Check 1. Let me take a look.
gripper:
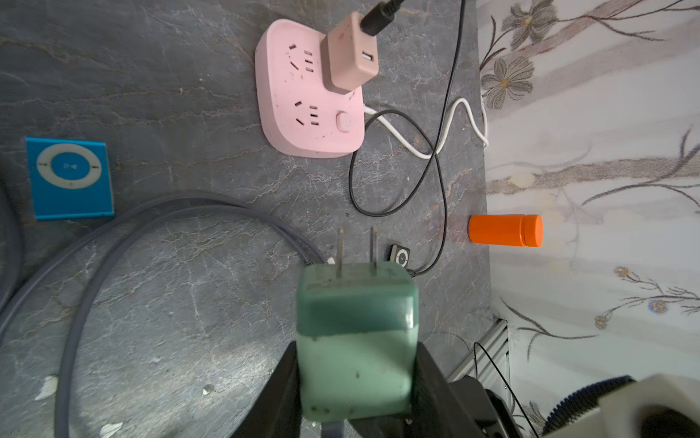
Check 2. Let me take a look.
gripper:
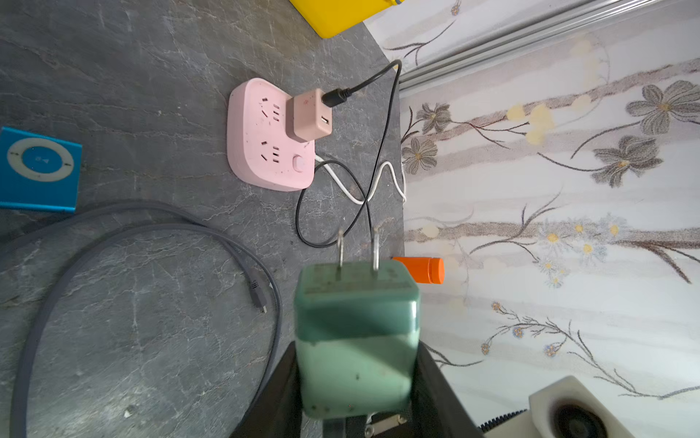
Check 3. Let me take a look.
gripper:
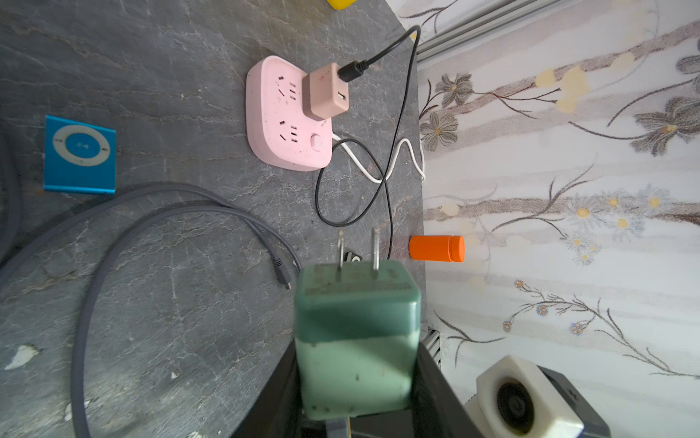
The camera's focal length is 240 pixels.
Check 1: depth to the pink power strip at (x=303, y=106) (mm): 202
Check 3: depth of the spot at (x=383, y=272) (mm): 81
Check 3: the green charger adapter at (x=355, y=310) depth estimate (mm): 72
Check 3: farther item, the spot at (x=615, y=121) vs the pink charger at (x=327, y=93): spot at (x=615, y=121)
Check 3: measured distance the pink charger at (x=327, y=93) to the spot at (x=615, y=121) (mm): 622
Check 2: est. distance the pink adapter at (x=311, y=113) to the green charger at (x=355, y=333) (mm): 223
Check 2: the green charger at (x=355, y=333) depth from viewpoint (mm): 72
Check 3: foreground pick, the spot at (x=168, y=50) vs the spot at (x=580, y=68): spot at (x=168, y=50)
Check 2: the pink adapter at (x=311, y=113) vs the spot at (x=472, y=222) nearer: pink adapter at (x=311, y=113)
